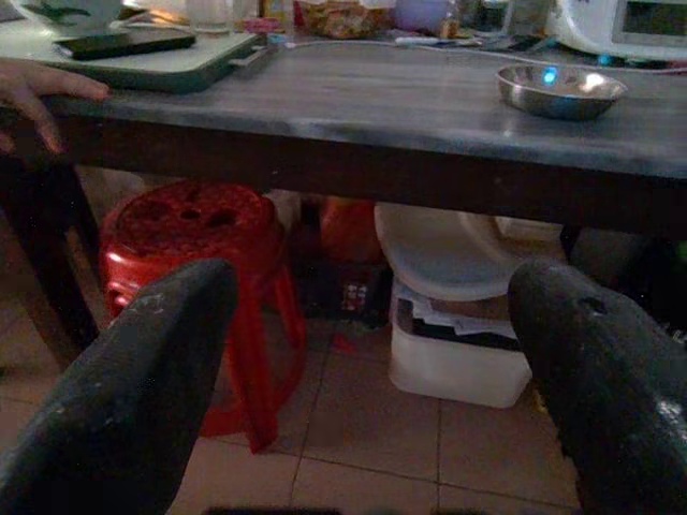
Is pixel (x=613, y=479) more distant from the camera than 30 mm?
Yes
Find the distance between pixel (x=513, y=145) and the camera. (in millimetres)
390
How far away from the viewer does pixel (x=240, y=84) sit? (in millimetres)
493
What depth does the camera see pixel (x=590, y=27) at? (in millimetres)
675
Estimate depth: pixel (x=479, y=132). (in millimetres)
404
